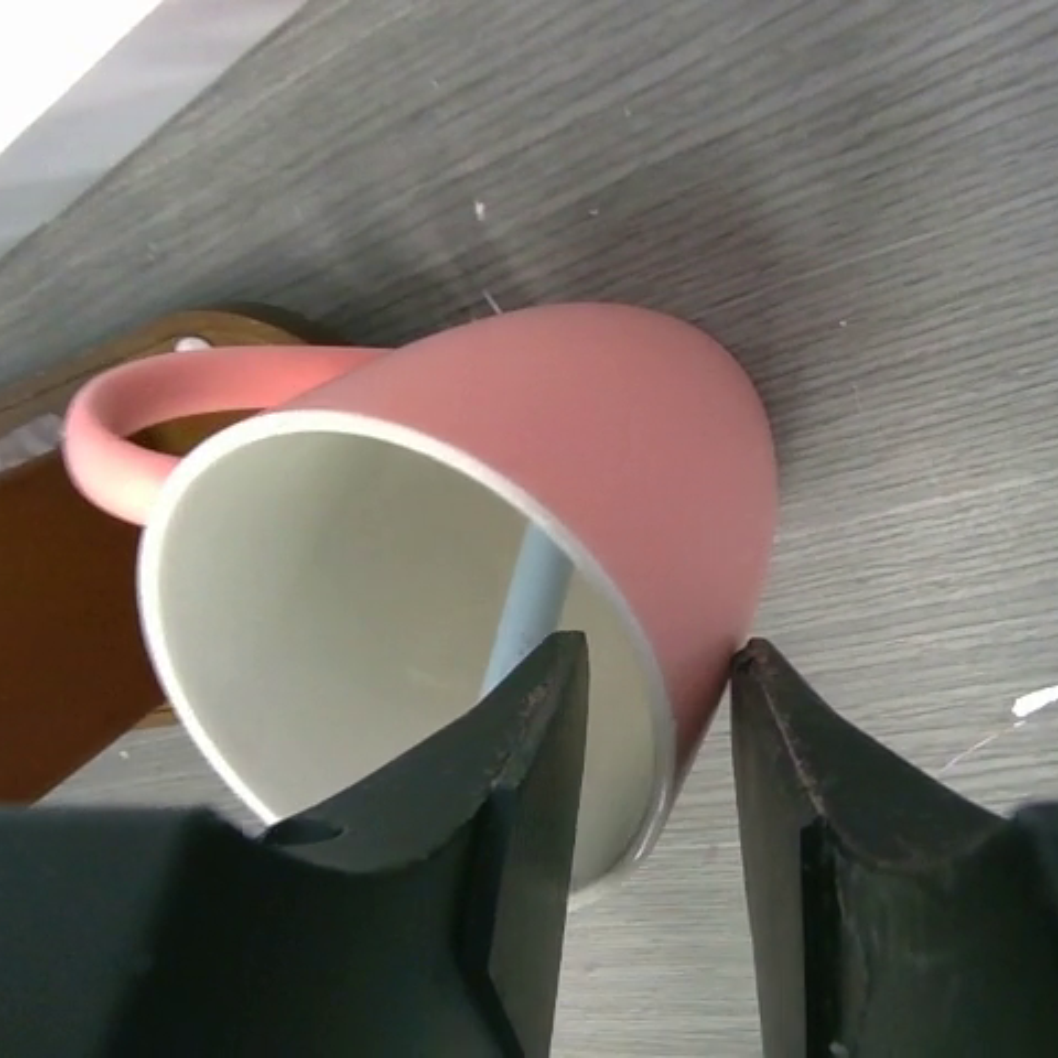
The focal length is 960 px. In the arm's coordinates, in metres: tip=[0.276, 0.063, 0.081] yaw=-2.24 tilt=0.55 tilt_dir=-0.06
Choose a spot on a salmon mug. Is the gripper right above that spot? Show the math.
Salmon mug: at (406, 552)
Where the gripper would land: (765, 493)
Gap right in the image ≈ -0.055 m
Gap up in the image ≈ 0.002 m
Image right, in the arm's axes = (cos(yaw), sin(yaw)) = (cos(-2.24), sin(-2.24)) = (-0.620, -0.784)
Image up, in the arm's axes = (-sin(yaw), cos(yaw)) = (0.784, -0.620)
Move = gap right × image right + gap up × image up = -0.055 × (-0.620, -0.784) + 0.002 × (0.784, -0.620) = (0.036, 0.042) m
Target = tip + move = (0.276, 0.063) + (0.036, 0.042) = (0.312, 0.105) m
Distance to move = √(0.036² + 0.042²) = 0.055 m
Lined up (within 0.02 m)? 0.055 ≥ 0.02, so no
